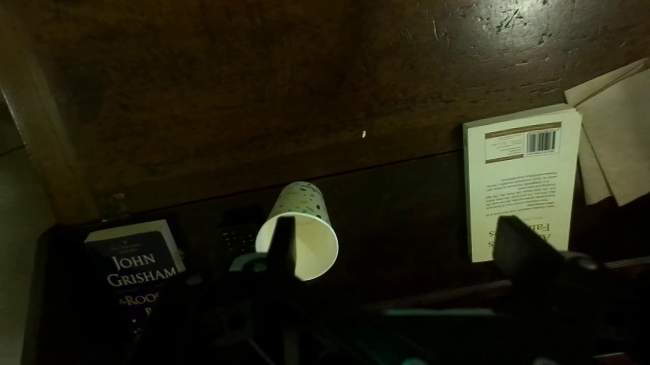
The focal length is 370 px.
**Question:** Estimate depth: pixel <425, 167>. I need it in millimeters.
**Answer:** I'd say 488 mm.

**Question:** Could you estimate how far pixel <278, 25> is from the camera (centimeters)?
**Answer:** About 42.1 cm from the camera.

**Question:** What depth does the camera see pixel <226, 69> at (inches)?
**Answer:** Estimated at 17.3 in.

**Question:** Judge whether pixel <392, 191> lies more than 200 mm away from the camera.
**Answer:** Yes.

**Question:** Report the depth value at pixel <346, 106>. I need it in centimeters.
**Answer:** It's roughly 45.6 cm from the lens.

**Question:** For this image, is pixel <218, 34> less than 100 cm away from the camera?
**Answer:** Yes.

